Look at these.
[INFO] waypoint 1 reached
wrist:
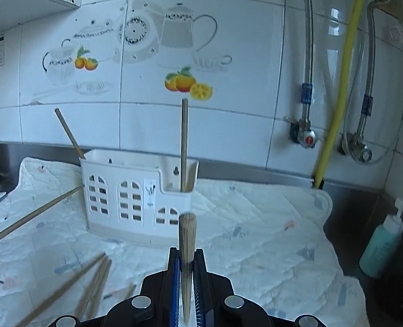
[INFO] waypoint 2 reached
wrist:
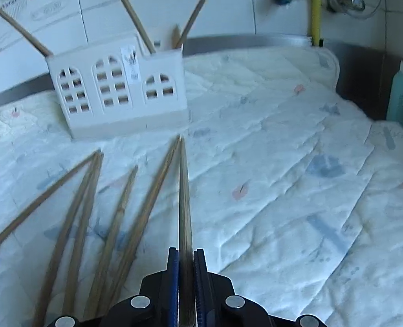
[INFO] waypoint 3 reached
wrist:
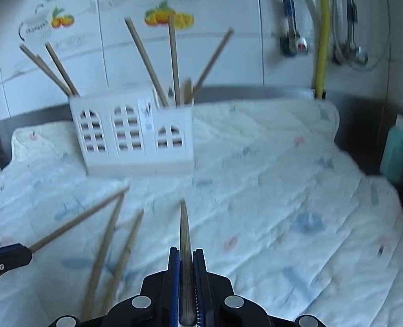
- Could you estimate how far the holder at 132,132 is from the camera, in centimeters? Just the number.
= 35.2
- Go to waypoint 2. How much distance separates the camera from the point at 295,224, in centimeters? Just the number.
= 16.9
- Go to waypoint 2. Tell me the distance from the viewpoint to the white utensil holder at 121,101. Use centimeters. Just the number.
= 31.5
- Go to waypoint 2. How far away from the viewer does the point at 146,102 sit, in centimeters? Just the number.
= 32.0
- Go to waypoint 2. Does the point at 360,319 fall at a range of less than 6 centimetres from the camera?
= nope
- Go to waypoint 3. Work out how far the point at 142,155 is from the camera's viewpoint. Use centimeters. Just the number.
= 36.8
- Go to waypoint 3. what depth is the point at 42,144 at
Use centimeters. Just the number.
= 50.8
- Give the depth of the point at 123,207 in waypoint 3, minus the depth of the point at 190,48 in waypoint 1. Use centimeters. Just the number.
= -15.5
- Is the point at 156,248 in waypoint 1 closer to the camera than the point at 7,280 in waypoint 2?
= nope
